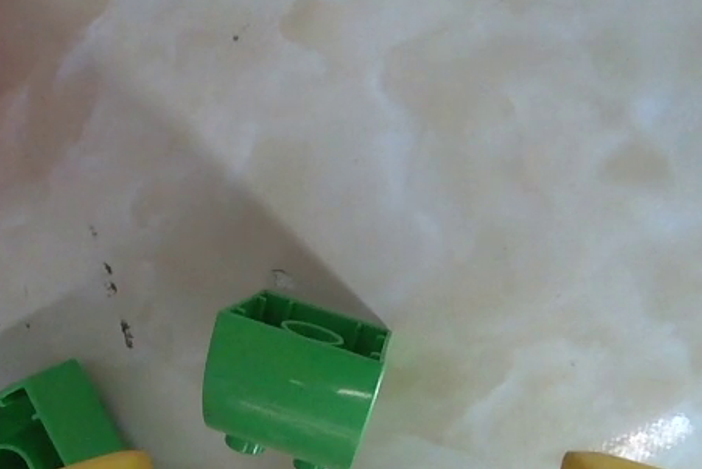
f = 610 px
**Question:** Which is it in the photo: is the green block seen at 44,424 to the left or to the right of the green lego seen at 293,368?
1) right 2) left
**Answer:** 2

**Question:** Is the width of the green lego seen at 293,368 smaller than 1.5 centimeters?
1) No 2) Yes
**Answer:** 1

